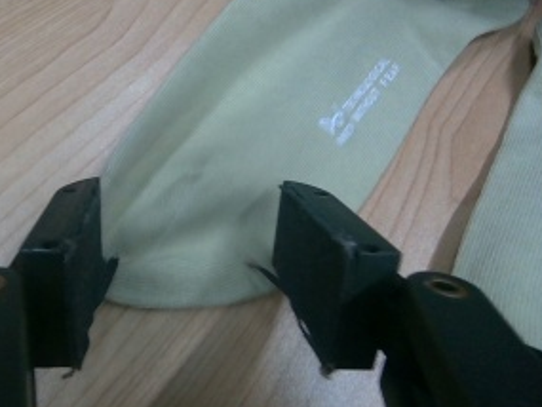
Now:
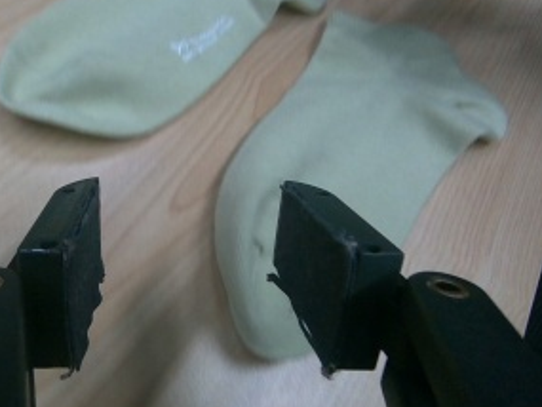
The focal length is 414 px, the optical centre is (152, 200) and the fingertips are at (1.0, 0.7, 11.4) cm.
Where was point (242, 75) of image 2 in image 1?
[422, 133]
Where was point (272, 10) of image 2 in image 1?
[456, 49]
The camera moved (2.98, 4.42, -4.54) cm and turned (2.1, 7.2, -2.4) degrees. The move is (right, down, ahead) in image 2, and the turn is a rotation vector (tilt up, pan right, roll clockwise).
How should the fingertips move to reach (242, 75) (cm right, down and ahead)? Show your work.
In image 1: (422, 133)
Lens distortion: small
With the camera's turn undone = (422, 133) rotated by (-2.1, -7.2, 2.4) degrees = (354, 162)
Shift in x = 354 - 242 = 112 px
Pixels from centre = 354 - 152 = 202 px
Depth = (focal length * move right - pixels from centre * move ahead) / shift = (414 * 2.98 - 202 * (-4.54)) / 112 = (1233.72 - (-917.08)) / 112 = 2150.8 / 112 = 19.2 cm
Right of the camera = (x - centre x) * depth / focal length = (242 - 152) * 19.2 / 414 = 4.2 cm
Down from the camera = (y - centre y) * depth / focal length = (75 - 200) * 19.2 / 414 = -5.8 cm
From the fingertips = (right, down, depth) - fingertips = (4.2, -5.8, 19.2) - (1.0, 0.7, 11.4) = (3.2, -6.5, 7.8) cm
Between the fingers? no
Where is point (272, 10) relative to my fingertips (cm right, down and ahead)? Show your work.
In image 1: (456, 49)
Lens distortion: small
With the camera's turn undone = (456, 49) rotated by (-2.1, -7.2, 2.4) degrees = (385, 88)
Shift in x = 385 - 272 = 113 px
Pixels from centre = 385 - 152 = 233 px
Depth = (focal length * move right - pixels from centre * move ahead) / shift = (414 * 2.98 - 233 * (-4.54)) / 113 = (1233.72 - (-1057.82)) / 113 = 2291.54 / 113 = 20.3 cm
Right of the camera = (x - centre x) * depth / focal length = (272 - 152) * 20.3 / 414 = 5.9 cm
Down from the camera = (y - centre y) * depth / focal length = (10 - 200) * 20.3 / 414 = -9.3 cm
From the fingertips = (right, down, depth) - fingertips = (5.9, -9.3, 20.3) - (1.0, 0.7, 11.4) = (4.9, -10.0, 8.9) cm
Between the fingers? no
